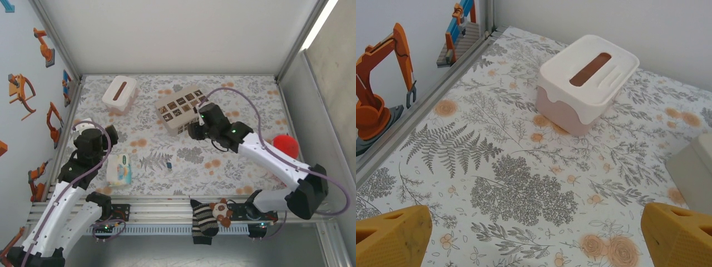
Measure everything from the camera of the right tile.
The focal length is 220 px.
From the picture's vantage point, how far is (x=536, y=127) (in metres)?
0.404

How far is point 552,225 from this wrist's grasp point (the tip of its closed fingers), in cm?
23.3

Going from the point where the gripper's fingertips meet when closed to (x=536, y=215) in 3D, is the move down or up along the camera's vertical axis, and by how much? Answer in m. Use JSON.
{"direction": "down", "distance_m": 0.082}

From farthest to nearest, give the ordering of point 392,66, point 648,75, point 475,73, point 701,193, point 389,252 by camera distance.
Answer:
1. point 648,75
2. point 475,73
3. point 392,66
4. point 701,193
5. point 389,252

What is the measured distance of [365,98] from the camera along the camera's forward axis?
1.136 ft

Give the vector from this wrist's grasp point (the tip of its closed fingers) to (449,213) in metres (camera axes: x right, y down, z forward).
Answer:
(-0.114, 0.074, 0.204)

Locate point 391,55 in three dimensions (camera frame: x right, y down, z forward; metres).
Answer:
(-0.236, -0.132, 0.367)

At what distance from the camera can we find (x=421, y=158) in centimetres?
33.9

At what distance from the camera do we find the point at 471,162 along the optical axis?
347 mm

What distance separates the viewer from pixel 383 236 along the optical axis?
0.220 ft

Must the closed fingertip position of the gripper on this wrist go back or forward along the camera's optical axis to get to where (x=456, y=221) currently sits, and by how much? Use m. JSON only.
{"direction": "forward", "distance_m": 0.199}

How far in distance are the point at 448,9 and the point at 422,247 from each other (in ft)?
1.642

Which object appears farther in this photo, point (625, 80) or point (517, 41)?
point (517, 41)

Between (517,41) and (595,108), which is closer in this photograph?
(595,108)

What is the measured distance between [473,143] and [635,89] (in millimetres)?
383

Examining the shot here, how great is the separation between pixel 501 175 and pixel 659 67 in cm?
52.2

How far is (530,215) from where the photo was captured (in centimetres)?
30.9

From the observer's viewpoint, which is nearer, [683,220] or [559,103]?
[683,220]

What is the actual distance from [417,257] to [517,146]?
292 millimetres

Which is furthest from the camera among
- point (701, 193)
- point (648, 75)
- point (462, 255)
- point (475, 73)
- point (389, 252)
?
point (648, 75)

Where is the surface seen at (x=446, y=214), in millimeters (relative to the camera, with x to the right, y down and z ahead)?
(-116, 110, 297)

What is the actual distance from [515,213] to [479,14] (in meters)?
0.520

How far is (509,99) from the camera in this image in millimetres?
436

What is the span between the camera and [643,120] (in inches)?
17.64

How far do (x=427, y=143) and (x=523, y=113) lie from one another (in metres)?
0.175

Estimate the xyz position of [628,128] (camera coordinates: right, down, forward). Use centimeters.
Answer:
(19.2, -1.0, 43.1)

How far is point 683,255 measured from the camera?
6.9 cm
